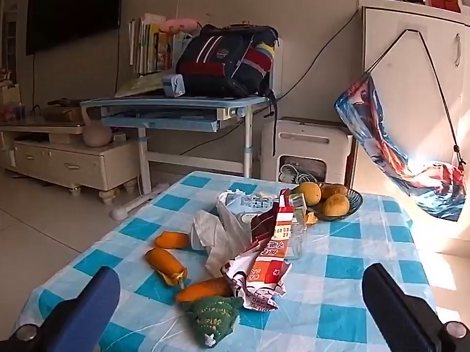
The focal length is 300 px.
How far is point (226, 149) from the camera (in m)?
1.510
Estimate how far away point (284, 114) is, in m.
1.382
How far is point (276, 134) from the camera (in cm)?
117.0
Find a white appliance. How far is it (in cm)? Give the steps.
Position in the image: (312, 151)
Edges: (262, 148), (348, 155)
Apparent size = √((348 - 262)² + (155 - 148)²) = 86 px
Real size ≈ 34.9 cm
Distance from the camera = focal length × real size / apparent size = 300 × 34.9 / 86 = 121.7 cm
